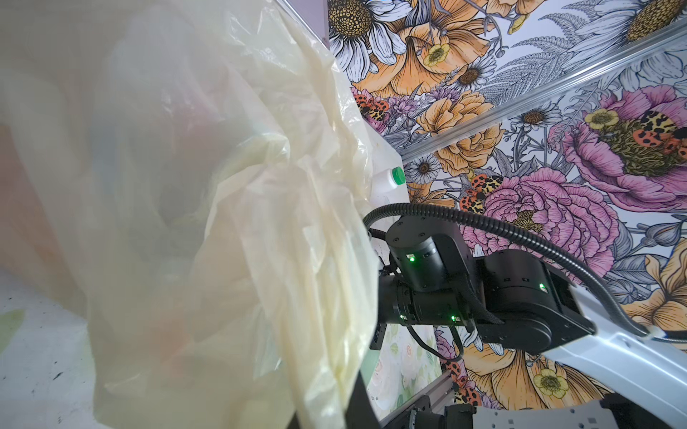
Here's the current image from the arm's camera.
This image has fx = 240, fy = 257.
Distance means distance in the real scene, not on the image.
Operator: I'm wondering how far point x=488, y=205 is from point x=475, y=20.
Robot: The segment joining point x=475, y=20 and point x=488, y=205 has a length of 0.502 metres.
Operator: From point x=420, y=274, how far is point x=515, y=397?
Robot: Straight-line distance, point x=420, y=274 to point x=515, y=397: 0.705 metres.
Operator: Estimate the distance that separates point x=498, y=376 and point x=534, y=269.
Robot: Point x=534, y=269 lies at a distance from point x=498, y=376 of about 0.652 metres.
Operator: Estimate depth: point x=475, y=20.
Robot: Point x=475, y=20 lies at roughly 0.567 metres from the camera.
